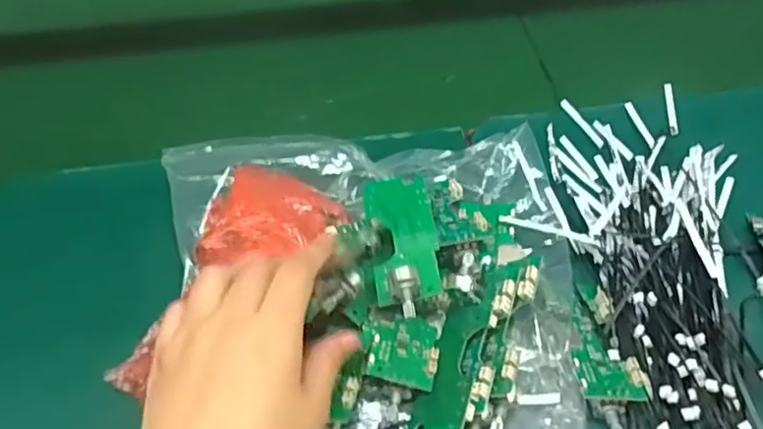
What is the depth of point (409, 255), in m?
0.358
